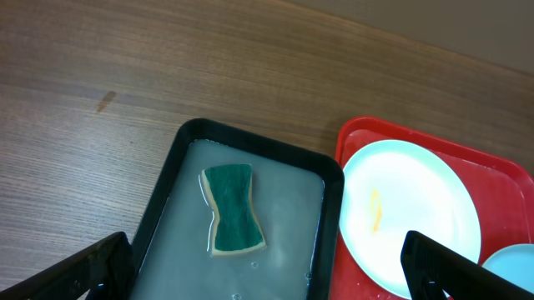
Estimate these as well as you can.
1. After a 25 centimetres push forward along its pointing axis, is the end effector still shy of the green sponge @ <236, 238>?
nope
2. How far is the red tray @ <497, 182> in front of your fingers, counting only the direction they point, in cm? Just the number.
25.4
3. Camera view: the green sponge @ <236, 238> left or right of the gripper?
left
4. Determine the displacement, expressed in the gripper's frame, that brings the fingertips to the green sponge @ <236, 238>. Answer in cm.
3.0 to the left; 12.1 down; 12.9 forward
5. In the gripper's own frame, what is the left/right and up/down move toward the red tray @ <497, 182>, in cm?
32.9 to the right; 13.6 down
